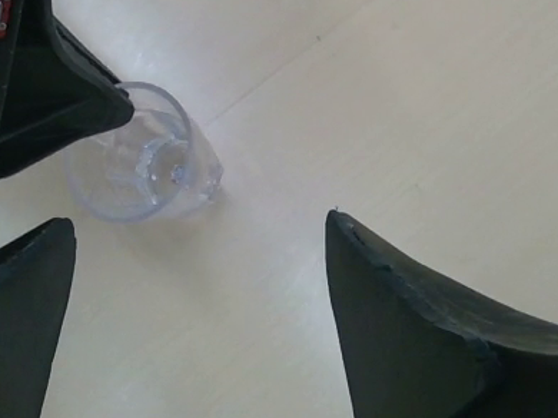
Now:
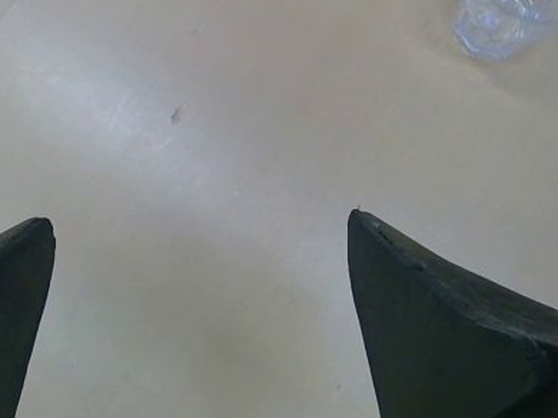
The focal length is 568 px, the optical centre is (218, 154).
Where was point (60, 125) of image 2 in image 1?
[267, 237]
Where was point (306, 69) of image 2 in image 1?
[508, 256]
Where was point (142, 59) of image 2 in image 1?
[360, 197]
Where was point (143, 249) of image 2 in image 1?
[319, 381]
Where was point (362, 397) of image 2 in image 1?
out of view
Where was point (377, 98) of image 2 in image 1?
out of view
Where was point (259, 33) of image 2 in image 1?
[475, 207]
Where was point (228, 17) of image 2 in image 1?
[450, 182]
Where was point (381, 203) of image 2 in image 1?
hidden
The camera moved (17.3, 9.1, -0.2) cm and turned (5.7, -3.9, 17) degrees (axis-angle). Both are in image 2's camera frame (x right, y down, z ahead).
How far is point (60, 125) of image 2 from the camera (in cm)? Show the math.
Same point in image 1: (267, 237)
Lens distortion: small
With the camera's turn undone = (267, 237) rotated by (-5.7, 3.9, -17) degrees = (338, 272)
Disparity in x = 338 - 60 = 278 px
Pixels from centre = 338 - 218 = 120 px
Depth = (focal length * move right - pixels from centre * move ahead) / disparity = (568 * 17.3 - 120 * (-0.2)) / 278 = (9826.4 - (-24)) / 278 = 9850.4 / 278 = 35.4 cm
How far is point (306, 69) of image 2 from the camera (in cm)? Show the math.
Same point in image 1: (508, 256)
Lens distortion: small
With the camera's turn undone = (508, 256) rotated by (-5.7, 3.9, -17) degrees = (590, 219)
Disparity in x = 590 - 306 = 284 px
Pixels from centre = 590 - 218 = 372 px
Depth = (focal length * move right - pixels from centre * move ahead) / disparity = (568 * 17.3 - 372 * (-0.2)) / 284 = (9826.4 - (-74.4)) / 284 = 9900.8 / 284 = 34.9 cm
